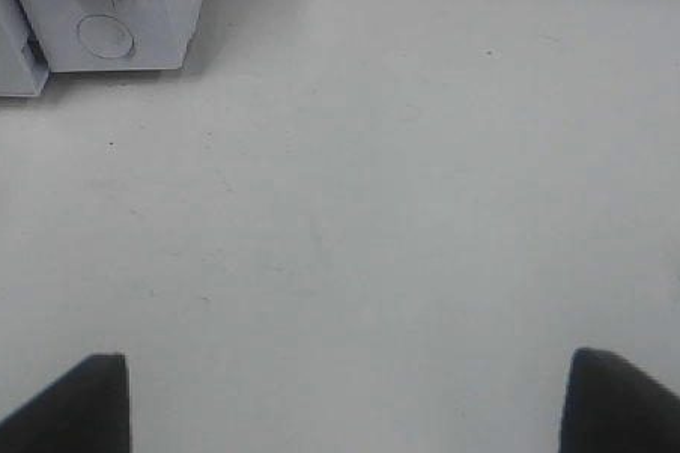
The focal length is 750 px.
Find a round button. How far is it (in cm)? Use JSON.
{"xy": [103, 35], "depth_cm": 49.9}
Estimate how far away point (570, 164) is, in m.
0.48
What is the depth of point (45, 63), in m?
0.54
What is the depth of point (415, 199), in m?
0.46
